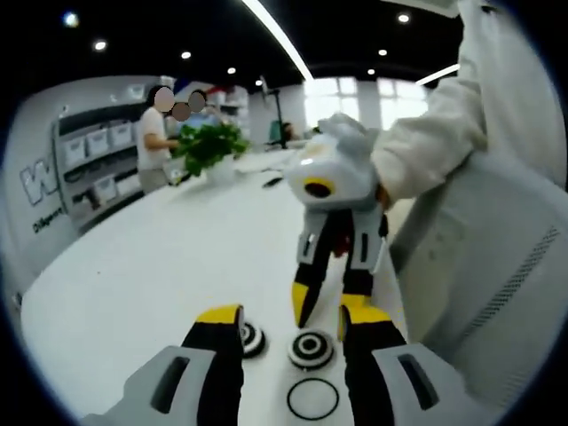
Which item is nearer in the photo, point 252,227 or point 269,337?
point 269,337

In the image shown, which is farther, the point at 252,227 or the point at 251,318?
the point at 252,227

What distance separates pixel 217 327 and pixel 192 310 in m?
0.173

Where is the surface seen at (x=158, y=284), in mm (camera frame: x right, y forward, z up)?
(-220, 249, -112)

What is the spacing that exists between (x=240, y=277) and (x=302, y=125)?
5.043m

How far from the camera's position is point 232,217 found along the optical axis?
462mm

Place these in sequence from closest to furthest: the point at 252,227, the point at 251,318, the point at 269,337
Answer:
the point at 269,337
the point at 251,318
the point at 252,227

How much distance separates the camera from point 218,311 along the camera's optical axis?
0.091 m

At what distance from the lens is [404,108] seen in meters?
3.641

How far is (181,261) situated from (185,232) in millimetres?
128

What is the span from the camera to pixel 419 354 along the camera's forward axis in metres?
0.044

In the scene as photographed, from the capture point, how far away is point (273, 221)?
416 millimetres

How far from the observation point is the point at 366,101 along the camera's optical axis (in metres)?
3.876

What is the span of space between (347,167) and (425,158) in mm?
143

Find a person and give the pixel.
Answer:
[159, 133]

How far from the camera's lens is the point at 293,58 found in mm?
2750

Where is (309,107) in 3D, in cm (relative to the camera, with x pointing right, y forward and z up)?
(53.9, 436.1, 290.8)

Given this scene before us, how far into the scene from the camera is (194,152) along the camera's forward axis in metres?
0.695
